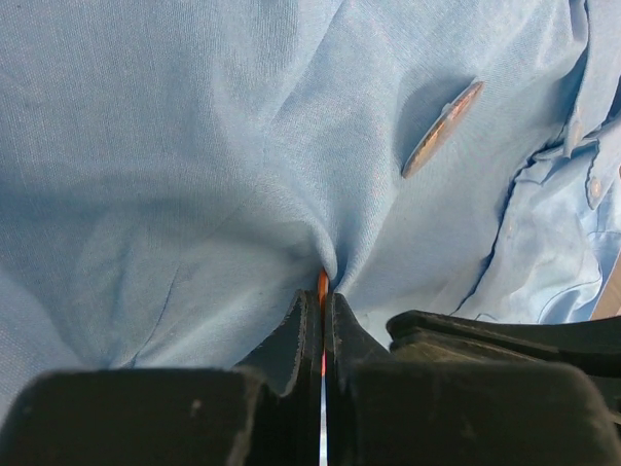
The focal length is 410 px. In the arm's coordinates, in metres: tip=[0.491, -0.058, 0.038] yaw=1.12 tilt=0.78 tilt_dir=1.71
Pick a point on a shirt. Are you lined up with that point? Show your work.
Shirt: pixel (184, 153)
Where the gripper would land if it went straight down: (302, 285)
Offset right in the picture ≈ -0.039 m
Offset up in the picture ≈ 0.059 m
Picture right, in the arm's axes = (cos(yaw), sin(yaw)) = (cos(1.12), sin(1.12)) = (0.436, 0.900)
Picture up, in the arm's axes = (-sin(yaw), cos(yaw)) = (-0.900, 0.436)
Move = offset right * picture right + offset up * picture up = -0.039 * (0.436, 0.900) + 0.059 * (-0.900, 0.436) = (-0.070, -0.009) m
New position = tip + move = (0.491, -0.058) + (-0.070, -0.009) = (0.421, -0.067) m
Length of the move = sqrt((-0.070)^2 + (-0.009)^2) = 0.071 m
Lined up (within 0.02 m)? 0.071 >= 0.02, so no
